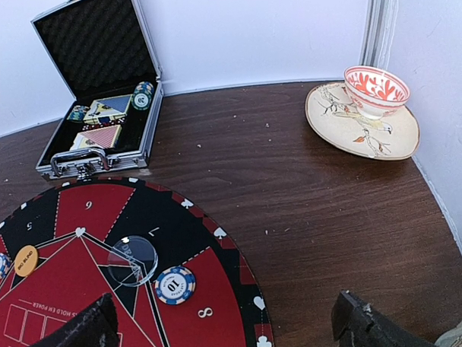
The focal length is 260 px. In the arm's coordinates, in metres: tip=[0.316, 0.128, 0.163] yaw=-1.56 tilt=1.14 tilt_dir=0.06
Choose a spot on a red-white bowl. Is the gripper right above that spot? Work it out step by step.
Red-white bowl: at (377, 91)
Where the gripper would land: (246, 342)
Offset right in the picture ≈ 0.259 m
Offset up in the picture ≈ 0.341 m
Picture right, in the arm's axes = (cos(yaw), sin(yaw)) = (cos(-1.56), sin(-1.56)) = (0.011, -1.000)
Picture up, in the arm's axes = (-sin(yaw), cos(yaw)) = (1.000, 0.011)
Move = offset right · picture right + offset up · picture up = 0.259 · (0.011, -1.000) + 0.341 · (1.000, 0.011) = (0.344, -0.255) m
Goal = tip + move = (0.316, 0.128) + (0.344, -0.255) = (0.660, -0.127) m
Length of the move = √(0.344² + (-0.255)²) = 0.428 m
Lined up (within 0.02 m)? 0.428 ≥ 0.02, so no
